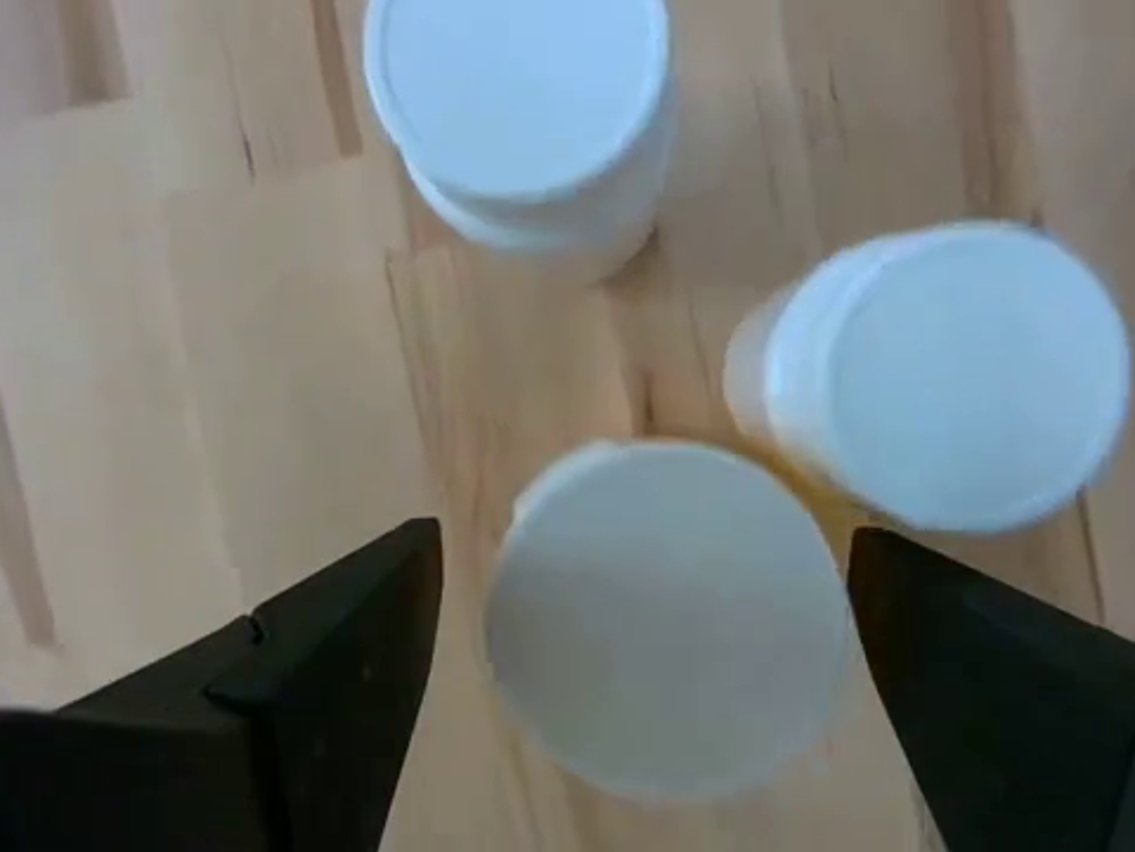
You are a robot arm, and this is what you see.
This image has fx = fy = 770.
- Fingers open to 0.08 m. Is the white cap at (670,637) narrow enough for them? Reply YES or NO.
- YES
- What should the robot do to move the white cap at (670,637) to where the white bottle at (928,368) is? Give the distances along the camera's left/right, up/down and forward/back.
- Right 0.028 m; up 0.032 m; back 0.007 m
